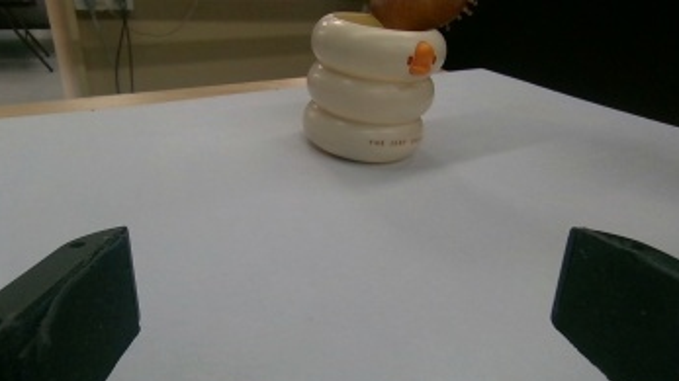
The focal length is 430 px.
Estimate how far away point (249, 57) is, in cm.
163.2
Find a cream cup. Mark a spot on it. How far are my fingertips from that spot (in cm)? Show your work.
Where the fingertips would meet: pixel (337, 242), depth ≈ 11.2 cm
Cream cup: pixel (372, 53), depth ≈ 29.5 cm
Ahead = object depth - fingertip depth = 29.5 - 11.2 = 18.3 cm
Right of the fingertips ≈ 4.1 cm
Down from the fingertips ≈ -12.8 cm
Distance = √(ahead² + right² + down²) = √(18.3² + 4.1² + (-12.8)²) = 22.7 cm
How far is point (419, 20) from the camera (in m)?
0.312
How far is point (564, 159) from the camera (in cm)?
39.6
